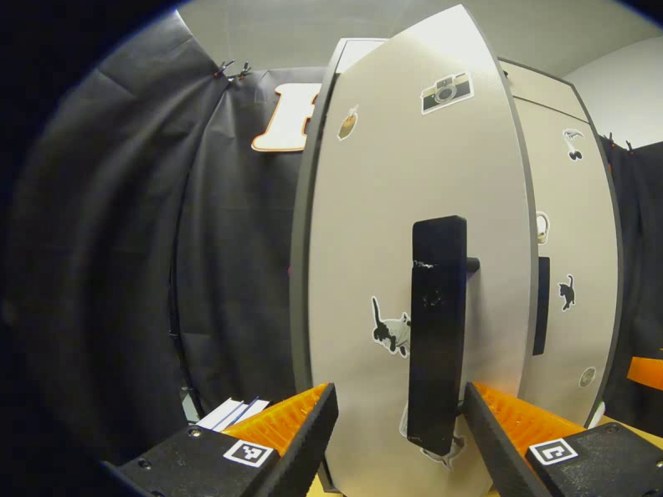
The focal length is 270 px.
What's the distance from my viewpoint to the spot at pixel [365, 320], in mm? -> Depth: 206 mm.
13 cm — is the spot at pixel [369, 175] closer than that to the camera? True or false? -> false
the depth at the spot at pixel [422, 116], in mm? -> I'd estimate 185 mm.
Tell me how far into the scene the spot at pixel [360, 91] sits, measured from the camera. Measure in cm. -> About 28.4 cm from the camera.
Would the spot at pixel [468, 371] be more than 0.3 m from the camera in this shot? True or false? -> false
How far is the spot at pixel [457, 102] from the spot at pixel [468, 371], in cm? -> It comes to 21.0 cm.
